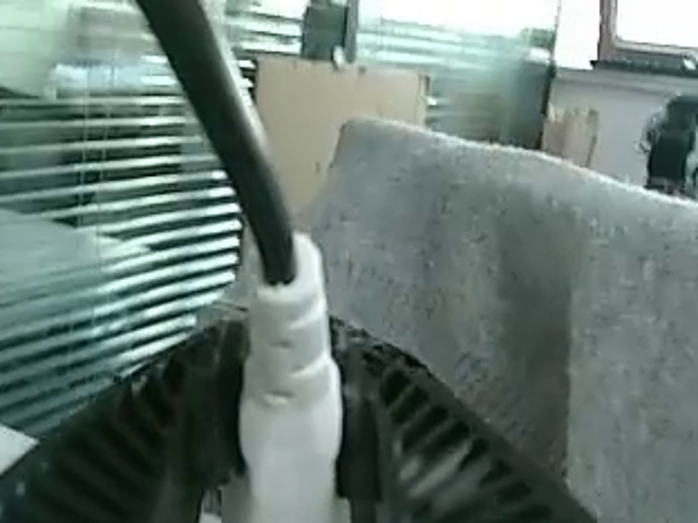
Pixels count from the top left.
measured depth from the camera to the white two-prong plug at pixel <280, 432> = 11.7 cm.
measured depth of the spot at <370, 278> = 51.6 cm.
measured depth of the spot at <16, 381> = 103.7 cm.
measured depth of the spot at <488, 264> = 47.8 cm.
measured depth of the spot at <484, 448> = 10.7 cm.
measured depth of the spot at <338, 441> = 12.1 cm.
